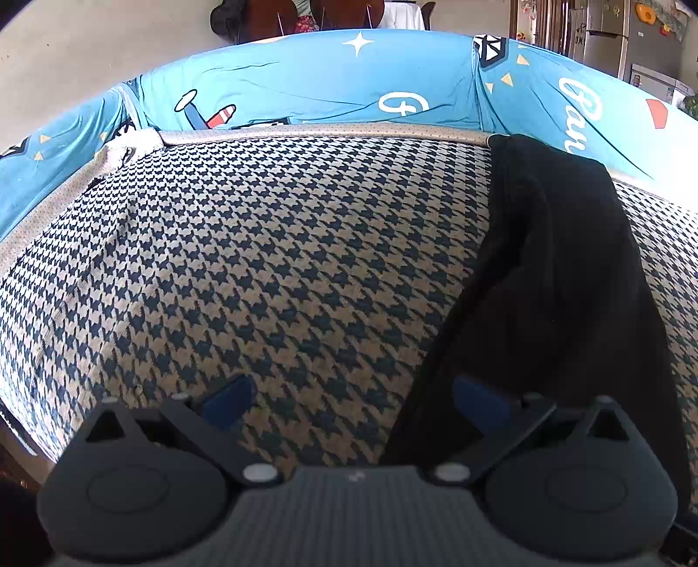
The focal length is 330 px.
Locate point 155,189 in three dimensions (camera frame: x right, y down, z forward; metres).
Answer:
(-0.281, -0.156, 0.374)

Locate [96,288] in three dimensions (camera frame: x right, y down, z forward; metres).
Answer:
(-0.260, -0.012, 0.249)

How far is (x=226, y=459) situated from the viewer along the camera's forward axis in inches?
2.43

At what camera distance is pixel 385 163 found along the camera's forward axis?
369mm

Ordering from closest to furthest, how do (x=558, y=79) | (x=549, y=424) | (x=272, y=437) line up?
(x=549, y=424) → (x=272, y=437) → (x=558, y=79)

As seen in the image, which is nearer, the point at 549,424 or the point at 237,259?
the point at 549,424

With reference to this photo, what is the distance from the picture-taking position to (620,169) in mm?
372

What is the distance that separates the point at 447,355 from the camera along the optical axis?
0.191 m

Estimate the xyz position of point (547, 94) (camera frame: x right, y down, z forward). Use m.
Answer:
(0.293, -0.314, 0.357)

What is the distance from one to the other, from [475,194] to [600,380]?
0.752 feet

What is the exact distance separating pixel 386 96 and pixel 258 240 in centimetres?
32.7

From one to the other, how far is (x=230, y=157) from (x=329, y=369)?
1.249ft

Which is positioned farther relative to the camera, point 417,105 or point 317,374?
point 417,105

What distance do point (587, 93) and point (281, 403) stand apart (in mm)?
582

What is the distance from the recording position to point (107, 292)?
24.5 centimetres

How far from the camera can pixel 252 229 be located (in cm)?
29.8

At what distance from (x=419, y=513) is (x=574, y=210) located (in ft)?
1.069

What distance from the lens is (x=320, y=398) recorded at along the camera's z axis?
18.0cm

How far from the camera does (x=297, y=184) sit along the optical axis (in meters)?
0.350

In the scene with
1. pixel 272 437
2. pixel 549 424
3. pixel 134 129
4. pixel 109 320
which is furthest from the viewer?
pixel 134 129

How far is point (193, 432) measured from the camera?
2.68 inches

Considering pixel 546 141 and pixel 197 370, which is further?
pixel 546 141

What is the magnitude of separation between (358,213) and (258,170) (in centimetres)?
17.2
